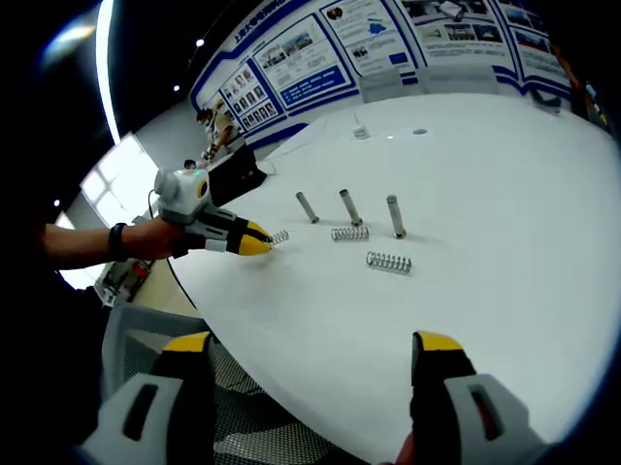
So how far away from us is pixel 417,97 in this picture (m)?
Around 0.697 meters.
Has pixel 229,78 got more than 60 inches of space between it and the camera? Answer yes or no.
yes
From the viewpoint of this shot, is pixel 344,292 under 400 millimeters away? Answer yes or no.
yes
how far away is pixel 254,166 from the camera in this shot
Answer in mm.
It's about 603 millimeters away.
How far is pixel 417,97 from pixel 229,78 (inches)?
Straight line: 126.3 inches.
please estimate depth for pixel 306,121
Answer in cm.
I'd say 252.0 centimeters.
